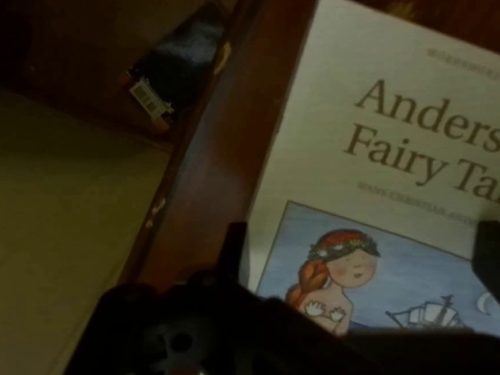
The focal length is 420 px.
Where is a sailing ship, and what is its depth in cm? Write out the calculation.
Position in the image: (432, 315)
Edges: (385, 312), (457, 311)
Size in pixels = √((457 - 385)² + (312 - 311)²) = 72 px
Real size ≈ 2.9 cm
Distance = focal length · real size / size in pixels = 420 · 2.9 / 72 = 16.9 cm
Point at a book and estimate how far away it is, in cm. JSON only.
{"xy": [437, 138], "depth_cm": 14.9}
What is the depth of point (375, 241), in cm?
16.3
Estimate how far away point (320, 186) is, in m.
0.16
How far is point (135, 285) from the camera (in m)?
0.11
